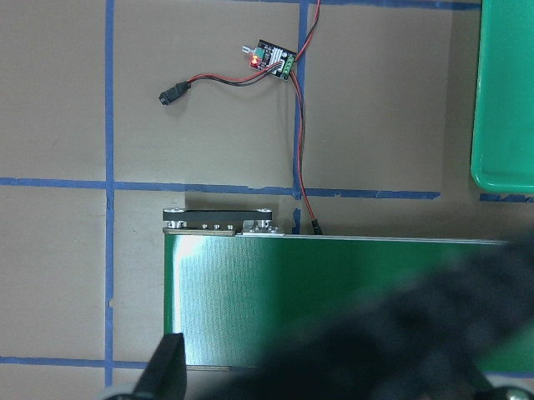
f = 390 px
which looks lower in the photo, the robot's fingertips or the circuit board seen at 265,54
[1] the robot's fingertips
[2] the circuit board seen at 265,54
1
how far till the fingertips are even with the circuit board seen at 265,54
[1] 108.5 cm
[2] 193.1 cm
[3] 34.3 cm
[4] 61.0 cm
3
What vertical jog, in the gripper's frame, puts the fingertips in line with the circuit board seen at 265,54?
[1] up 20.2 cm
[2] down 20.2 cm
1
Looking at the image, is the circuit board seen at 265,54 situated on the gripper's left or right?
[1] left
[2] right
1
